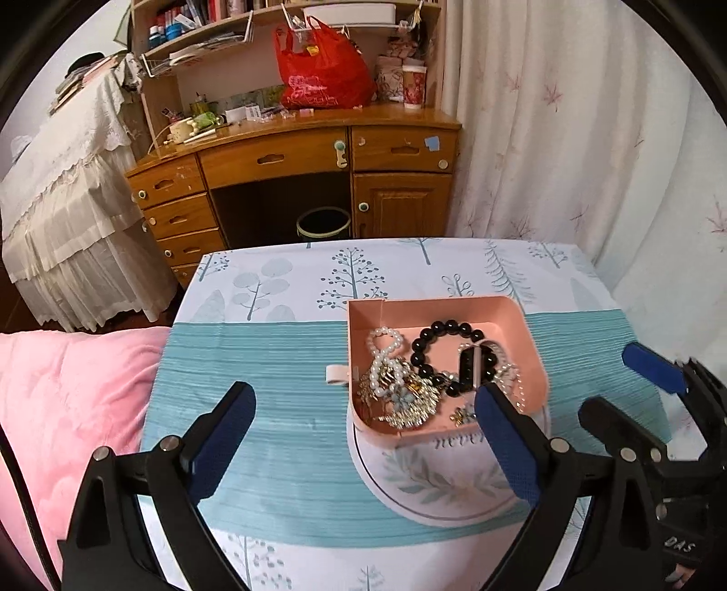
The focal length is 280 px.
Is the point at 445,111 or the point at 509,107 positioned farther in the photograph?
the point at 445,111

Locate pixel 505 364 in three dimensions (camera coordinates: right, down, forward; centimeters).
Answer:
(14.1, 5.5, 24.7)

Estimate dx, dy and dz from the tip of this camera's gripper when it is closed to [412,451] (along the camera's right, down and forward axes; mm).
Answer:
(44, 89, 87)

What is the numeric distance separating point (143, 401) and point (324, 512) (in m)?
0.416

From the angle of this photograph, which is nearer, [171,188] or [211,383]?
[211,383]

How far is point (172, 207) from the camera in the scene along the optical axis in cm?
81.1

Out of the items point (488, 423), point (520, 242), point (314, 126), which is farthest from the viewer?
point (314, 126)

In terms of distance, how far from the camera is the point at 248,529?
16.9 cm

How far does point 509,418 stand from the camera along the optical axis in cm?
8.1

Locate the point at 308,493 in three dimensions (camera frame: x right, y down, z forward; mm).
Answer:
(-45, 155, 195)

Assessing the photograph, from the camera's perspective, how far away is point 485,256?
1.232ft

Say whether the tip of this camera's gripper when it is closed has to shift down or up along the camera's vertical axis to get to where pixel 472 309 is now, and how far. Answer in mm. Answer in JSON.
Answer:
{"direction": "up", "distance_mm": 34}

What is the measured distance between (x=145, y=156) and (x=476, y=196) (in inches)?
49.18

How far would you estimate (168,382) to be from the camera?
25.7cm

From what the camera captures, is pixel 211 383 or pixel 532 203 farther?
pixel 532 203

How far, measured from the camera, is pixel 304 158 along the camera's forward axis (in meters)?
0.761

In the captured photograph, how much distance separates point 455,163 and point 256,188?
2.885 ft

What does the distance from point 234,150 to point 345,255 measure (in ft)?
2.136

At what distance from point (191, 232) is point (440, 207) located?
94.1cm

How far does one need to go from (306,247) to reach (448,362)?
25.3cm

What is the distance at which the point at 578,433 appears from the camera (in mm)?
206

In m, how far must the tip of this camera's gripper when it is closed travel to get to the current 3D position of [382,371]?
0.124

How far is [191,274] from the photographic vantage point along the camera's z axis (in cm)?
107.3

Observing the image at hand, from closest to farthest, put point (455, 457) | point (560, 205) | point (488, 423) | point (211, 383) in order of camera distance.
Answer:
point (488, 423)
point (455, 457)
point (211, 383)
point (560, 205)

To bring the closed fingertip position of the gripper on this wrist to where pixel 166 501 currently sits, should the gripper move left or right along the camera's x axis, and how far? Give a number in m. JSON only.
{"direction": "left", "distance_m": 0.047}

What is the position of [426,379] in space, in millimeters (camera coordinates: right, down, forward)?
(59, 65, 248)

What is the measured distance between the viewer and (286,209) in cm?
129.0
